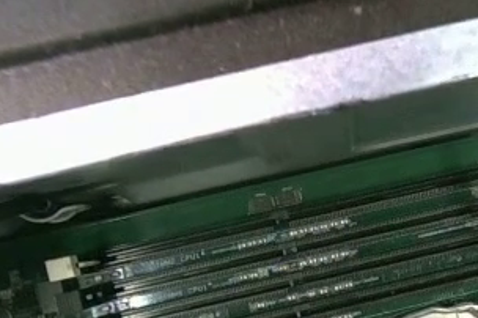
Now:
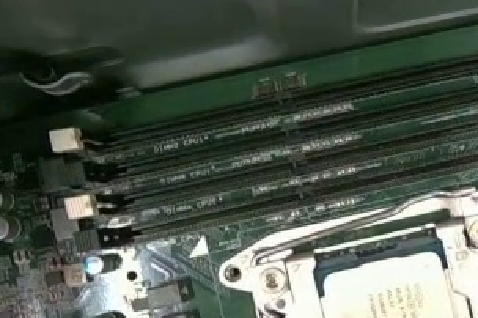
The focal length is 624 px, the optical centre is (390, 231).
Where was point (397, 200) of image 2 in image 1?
[394, 314]
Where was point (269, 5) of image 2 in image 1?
[264, 148]
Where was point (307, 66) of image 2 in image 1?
[304, 181]
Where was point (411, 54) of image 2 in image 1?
[407, 167]
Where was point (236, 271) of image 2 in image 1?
out of view
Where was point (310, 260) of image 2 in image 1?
out of view
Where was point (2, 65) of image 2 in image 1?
out of view
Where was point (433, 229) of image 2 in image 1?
out of view
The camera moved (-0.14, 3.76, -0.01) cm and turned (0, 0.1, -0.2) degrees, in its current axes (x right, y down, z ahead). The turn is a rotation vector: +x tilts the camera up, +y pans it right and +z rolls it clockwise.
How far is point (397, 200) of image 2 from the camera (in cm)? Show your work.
Match in image 1: (394, 314)
Lens distortion: small
Without the rotation = (394, 314) rotated by (0, -0.1, 0.2) degrees = (393, 314)
Shift in y = 314 − 200 = 114 px
Pixels from centre = 314 − 231 = 83 px
Depth = (focal length × move down − pixels from centre × move ahead) ÷ shift = (624 × 3.76 − 83 × (-0.01)) ÷ 114 = (2346.24 − (-0.83)) ÷ 114 = 2347.07 ÷ 114 = 20.6 cm
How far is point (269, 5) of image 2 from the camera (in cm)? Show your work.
Match in image 1: (264, 148)
Lens distortion: small
Without the rotation = (264, 148) rotated by (0, -0.1, 0.2) degrees = (263, 148)
Shift in y = 148 − 5 = 143 px
Pixels from centre = 148 − 231 = -83 px
Depth = (focal length × move down − pixels from centre × move ahead) ÷ shift = (624 × 3.76 − (-83) × (-0.01)) ÷ 143 = (2346.24 − 0.83) ÷ 143 = 2345.41 ÷ 143 = 16.4 cm
